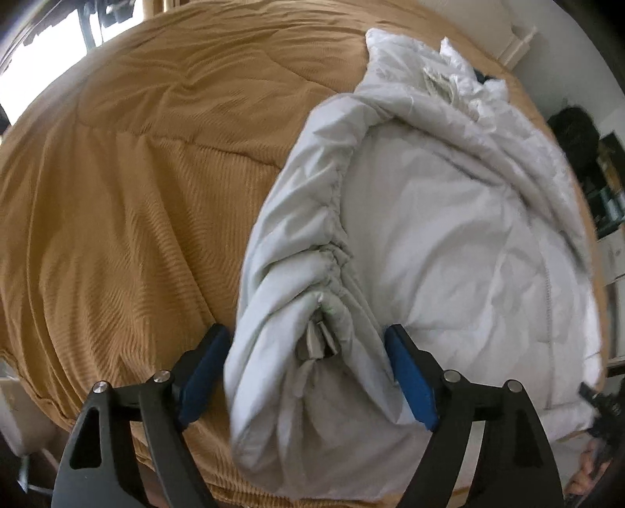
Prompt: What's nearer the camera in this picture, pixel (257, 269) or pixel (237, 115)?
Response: That's pixel (257, 269).

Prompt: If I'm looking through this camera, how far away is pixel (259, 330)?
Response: That's 7.6 centimeters.

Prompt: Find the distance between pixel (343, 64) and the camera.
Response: Maybe 25.2 centimeters.

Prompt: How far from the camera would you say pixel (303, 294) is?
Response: Approximately 8.1 centimeters.

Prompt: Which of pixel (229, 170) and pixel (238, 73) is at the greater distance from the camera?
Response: My answer is pixel (238, 73).

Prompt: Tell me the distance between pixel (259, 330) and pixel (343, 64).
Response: I'd say 35.1 centimeters.

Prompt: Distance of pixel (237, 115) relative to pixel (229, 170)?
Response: Close to 6.9 centimeters.

